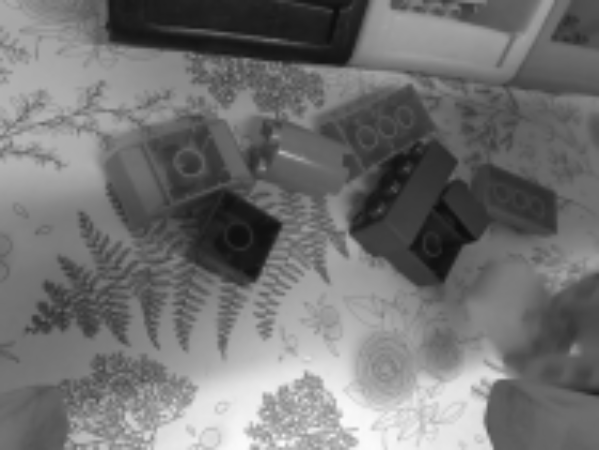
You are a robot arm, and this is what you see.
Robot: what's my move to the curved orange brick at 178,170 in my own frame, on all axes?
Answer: It needs 42 mm left, 20 mm up and 111 mm forward.
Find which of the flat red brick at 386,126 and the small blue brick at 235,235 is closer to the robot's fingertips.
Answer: The small blue brick sits closer.
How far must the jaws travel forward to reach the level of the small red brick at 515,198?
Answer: I'd say 192 mm.
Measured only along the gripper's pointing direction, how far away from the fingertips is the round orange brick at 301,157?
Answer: 128 mm from the fingertips.
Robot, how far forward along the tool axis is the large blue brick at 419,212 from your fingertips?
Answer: Roughly 133 mm.
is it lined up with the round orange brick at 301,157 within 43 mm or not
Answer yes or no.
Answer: yes
